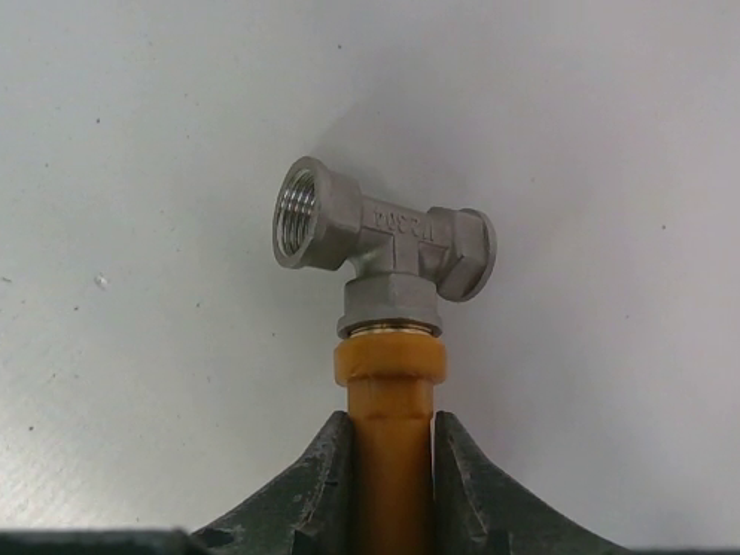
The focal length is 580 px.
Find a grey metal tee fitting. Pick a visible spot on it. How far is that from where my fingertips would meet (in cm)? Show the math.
Where the fingertips would meet: pixel (394, 421), depth ≈ 14.9 cm
Grey metal tee fitting: pixel (384, 240), depth ≈ 14.4 cm
Forward = object depth − fingertip depth = 14.4 − 14.9 = -0.5 cm
Right of the fingertips ≈ -0.2 cm
Down from the fingertips ≈ -4.5 cm
Total distance = √(forward² + right² + down²) = √((-0.5)² + (-0.2)² + (-4.5)²) = 4.5 cm
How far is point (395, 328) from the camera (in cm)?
14.0
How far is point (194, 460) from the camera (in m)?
0.158
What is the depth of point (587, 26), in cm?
18.4
